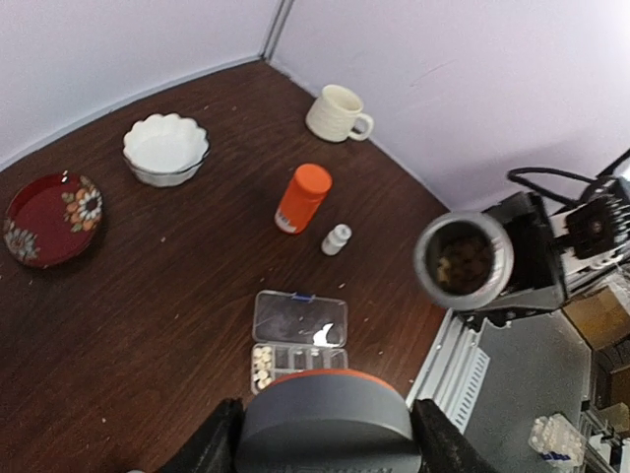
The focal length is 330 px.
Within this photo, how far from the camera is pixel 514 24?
0.472 meters

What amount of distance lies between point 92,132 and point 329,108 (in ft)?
1.479

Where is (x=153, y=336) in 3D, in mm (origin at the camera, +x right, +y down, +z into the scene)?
(-208, 110, 357)

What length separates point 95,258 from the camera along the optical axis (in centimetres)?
36.9

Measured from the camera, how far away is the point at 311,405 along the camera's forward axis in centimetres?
7.3

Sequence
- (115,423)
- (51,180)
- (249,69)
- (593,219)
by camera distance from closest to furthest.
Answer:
(593,219) < (115,423) < (51,180) < (249,69)

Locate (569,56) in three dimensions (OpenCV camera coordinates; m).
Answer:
(0.471, -0.363, 0.444)

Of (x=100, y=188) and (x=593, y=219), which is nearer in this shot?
(x=593, y=219)

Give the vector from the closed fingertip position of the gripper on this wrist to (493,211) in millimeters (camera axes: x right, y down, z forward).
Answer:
(126, -79, 133)

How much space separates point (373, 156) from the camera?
0.717 meters

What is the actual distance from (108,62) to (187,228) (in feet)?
1.137

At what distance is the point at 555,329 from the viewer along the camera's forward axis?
690 mm

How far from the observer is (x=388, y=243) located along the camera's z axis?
1.945 feet

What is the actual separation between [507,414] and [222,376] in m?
0.507

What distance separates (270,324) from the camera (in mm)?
427

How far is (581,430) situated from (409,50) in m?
0.990

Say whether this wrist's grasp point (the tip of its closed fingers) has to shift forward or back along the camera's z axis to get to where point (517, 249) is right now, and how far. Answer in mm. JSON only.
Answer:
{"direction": "forward", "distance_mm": 154}

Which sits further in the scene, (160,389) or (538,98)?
(538,98)

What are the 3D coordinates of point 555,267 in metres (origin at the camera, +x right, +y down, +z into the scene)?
(0.182, 0.017, 0.217)

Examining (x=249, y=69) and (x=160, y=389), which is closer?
(x=160, y=389)

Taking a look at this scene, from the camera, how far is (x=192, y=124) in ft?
1.630

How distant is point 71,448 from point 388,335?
1.520ft

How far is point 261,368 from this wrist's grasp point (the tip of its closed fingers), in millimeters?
320

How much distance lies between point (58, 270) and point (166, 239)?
0.162 meters

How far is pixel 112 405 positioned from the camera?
0.296 m

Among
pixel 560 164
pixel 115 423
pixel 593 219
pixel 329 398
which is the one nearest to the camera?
pixel 329 398

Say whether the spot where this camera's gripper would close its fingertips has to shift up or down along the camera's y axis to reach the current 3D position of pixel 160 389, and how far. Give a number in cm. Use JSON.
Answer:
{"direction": "down", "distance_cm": 11.4}
